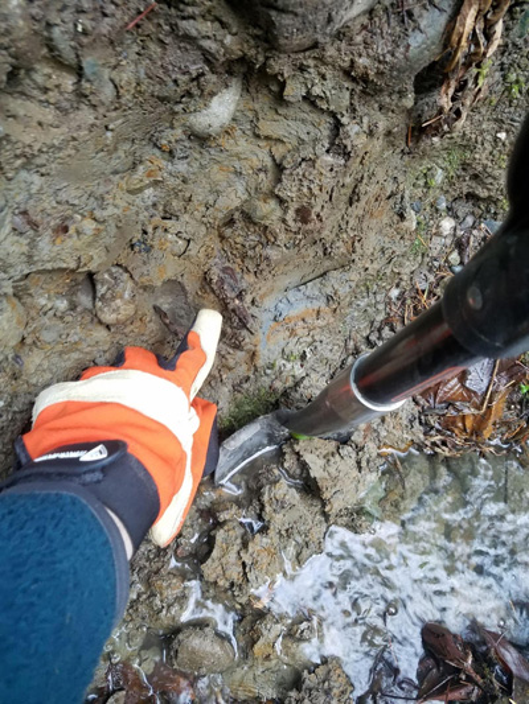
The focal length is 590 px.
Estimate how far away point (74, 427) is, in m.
0.456
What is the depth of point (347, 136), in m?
0.535
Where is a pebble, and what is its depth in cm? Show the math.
Position in the image: (216, 112)
Endpoints: (196, 135), (241, 81)
Span in pixels = sqrt((241 - 196)^2 + (135 - 81)^2) = 70 px
Real span: about 6.0 cm
Depth = focal length * real span / span in pixels = 590 * 6.0 / 70 = 50.6 cm
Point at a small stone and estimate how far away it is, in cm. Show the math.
Position in the image: (203, 651)
Endpoints: (175, 646), (234, 658)
Span in pixels = sqrt((234 - 175)^2 + (658 - 646)^2) = 60 px
Real span: about 5.7 cm
Depth = focal length * real span / span in pixels = 590 * 5.7 / 60 = 56.0 cm
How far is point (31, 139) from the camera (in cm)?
43.1
